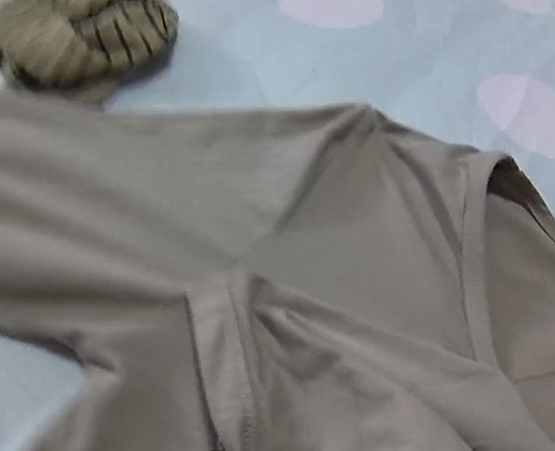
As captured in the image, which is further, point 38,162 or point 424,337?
point 38,162

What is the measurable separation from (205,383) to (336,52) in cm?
20.8

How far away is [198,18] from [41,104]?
12.3 cm

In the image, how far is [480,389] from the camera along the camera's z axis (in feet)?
0.524

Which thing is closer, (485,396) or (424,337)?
(485,396)

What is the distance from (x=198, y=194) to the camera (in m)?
0.225

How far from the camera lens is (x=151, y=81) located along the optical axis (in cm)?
27.9

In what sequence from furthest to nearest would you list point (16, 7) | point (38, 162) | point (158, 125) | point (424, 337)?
point (16, 7), point (158, 125), point (38, 162), point (424, 337)

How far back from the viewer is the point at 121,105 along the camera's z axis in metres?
0.267

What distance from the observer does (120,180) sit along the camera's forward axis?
0.221m

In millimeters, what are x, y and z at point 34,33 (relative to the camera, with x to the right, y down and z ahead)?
(-129, -112, 273)

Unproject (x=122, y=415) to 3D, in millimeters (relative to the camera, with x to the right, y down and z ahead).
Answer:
(-45, 54, 149)

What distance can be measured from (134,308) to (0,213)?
0.228ft

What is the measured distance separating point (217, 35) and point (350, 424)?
0.238 m

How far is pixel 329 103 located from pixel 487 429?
17.1cm

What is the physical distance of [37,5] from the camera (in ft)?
0.967

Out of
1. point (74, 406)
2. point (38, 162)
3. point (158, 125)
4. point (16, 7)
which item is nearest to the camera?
point (74, 406)

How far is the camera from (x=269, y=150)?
24.4 centimetres

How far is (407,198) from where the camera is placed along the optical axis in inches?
9.11

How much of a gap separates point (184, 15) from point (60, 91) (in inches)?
4.12

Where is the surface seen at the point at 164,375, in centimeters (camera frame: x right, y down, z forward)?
(-3.4, 4.5, 16.2)

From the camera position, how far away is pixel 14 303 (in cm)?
18.7

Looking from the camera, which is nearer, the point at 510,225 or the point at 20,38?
the point at 510,225
